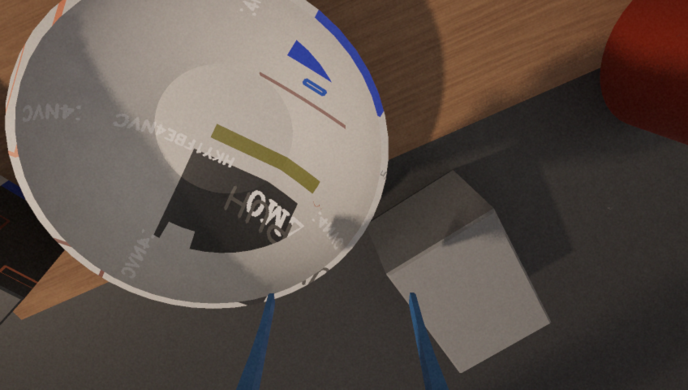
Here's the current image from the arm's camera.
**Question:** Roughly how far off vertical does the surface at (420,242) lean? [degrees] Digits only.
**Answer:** 0

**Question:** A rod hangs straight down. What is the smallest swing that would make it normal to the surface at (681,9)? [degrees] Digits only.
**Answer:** 90

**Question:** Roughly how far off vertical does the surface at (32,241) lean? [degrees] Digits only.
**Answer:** 0

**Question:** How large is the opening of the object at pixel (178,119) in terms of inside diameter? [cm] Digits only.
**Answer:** 13.0

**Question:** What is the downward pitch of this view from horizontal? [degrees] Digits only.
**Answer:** 63

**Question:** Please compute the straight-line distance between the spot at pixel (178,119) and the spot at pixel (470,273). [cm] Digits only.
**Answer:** 15.5

